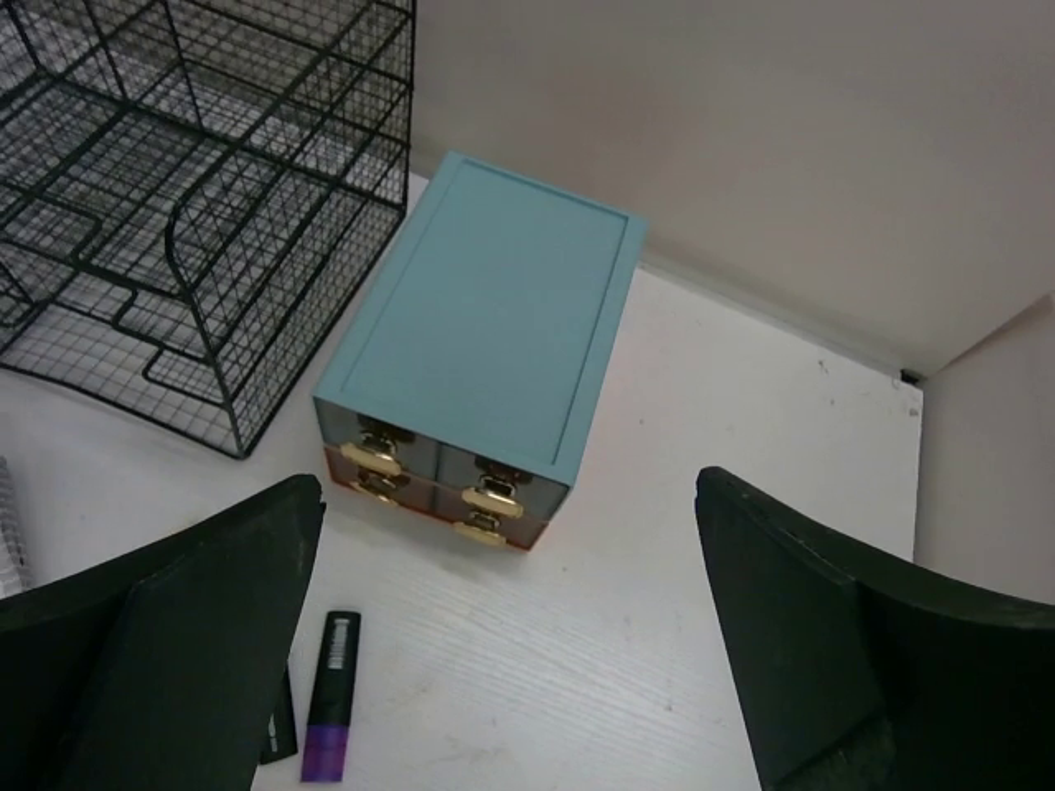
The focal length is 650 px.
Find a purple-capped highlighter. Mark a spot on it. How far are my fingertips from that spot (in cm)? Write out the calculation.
Where the fingertips would meet: at (508, 484), depth ≈ 14.9 cm
Purple-capped highlighter: at (335, 674), depth ≈ 42.9 cm
Forward = object depth − fingertip depth = 42.9 − 14.9 = 28.0 cm
Right of the fingertips ≈ -12.4 cm
Down from the fingertips ≈ 16.3 cm
Straight-line distance = √(forward² + right² + down²) = √(28.0² + (-12.4)² + 16.3²) = 34.7 cm
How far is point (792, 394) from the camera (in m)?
0.631
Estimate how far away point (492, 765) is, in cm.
43.3
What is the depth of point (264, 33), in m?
0.613
